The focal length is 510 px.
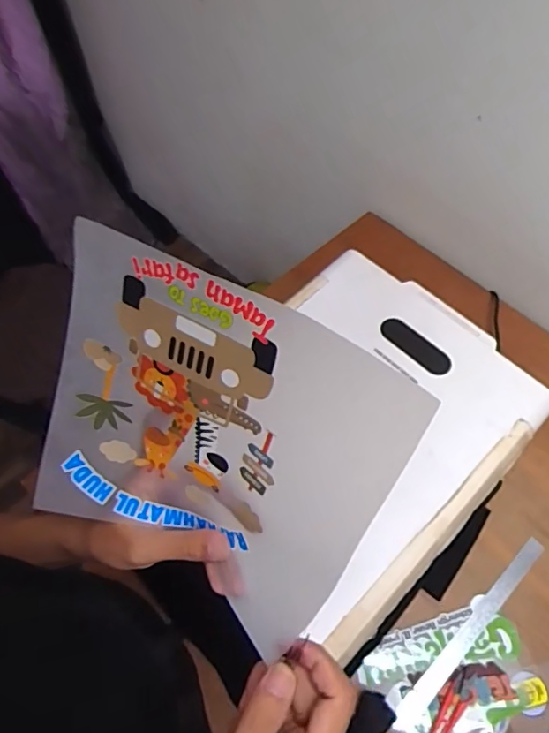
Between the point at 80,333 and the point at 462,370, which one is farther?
the point at 462,370

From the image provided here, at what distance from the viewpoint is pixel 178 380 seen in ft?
0.961

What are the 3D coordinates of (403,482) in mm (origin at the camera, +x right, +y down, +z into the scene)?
(174, 156, 680)

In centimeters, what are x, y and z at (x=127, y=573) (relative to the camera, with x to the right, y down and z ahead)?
(-20.5, 28.9, 70.6)

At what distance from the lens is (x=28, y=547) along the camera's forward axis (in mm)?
397

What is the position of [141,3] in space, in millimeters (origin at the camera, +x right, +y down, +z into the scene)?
(-318, -866, 1208)

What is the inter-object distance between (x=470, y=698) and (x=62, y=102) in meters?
1.940

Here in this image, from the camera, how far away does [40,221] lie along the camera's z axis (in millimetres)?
1816

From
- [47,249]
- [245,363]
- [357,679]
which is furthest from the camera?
[47,249]

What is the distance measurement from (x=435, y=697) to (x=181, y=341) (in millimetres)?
695

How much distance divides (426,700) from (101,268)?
0.737m

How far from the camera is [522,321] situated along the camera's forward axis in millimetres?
1028

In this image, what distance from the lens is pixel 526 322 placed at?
3.363ft

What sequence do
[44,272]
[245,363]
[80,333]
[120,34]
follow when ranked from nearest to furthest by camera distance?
1. [245,363]
2. [80,333]
3. [44,272]
4. [120,34]

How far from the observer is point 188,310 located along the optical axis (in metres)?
0.267

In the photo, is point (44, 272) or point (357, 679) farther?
point (44, 272)

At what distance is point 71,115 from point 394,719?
1.910 m

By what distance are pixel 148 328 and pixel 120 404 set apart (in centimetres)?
6.5

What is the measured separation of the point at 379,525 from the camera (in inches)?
25.81

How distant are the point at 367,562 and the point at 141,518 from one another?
384mm

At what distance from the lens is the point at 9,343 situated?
111.9cm

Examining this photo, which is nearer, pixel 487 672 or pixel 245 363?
pixel 245 363

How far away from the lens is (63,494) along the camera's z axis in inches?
13.02
